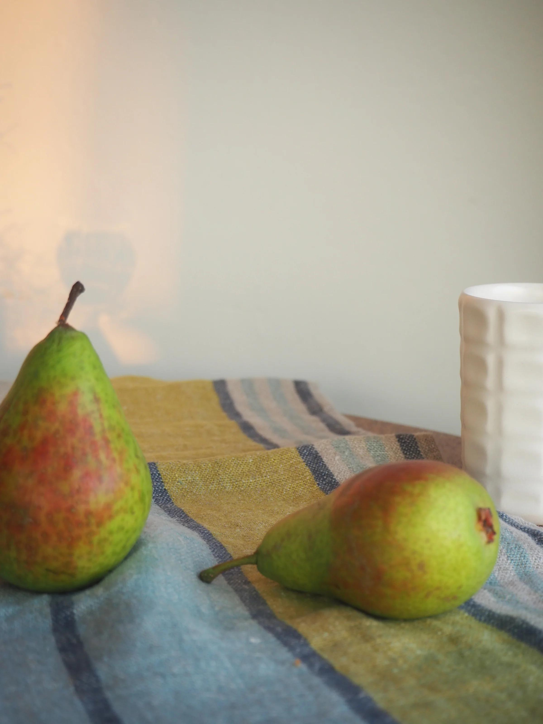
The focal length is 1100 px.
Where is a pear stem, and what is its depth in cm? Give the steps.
Location: (225, 567)
Opposite edges: (198, 577), (256, 555)
Apparent size = sqrt((256 - 198)**2 + (577 - 555)**2) = 62 px
True size ~ 2.4 cm
Depth = focal length * true size / apparent size = 1100 * 2.4 / 62 = 42.6 cm
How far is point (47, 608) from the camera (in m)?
0.42
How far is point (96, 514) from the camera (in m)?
0.41
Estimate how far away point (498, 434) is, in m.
0.49
